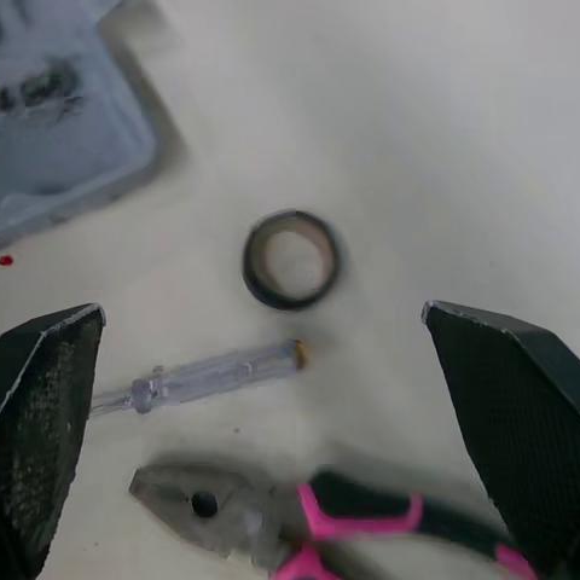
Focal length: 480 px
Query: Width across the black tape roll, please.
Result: 1.7 inches
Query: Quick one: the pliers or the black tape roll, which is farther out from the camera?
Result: The black tape roll
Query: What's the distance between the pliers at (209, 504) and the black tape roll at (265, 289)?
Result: 3.4 inches
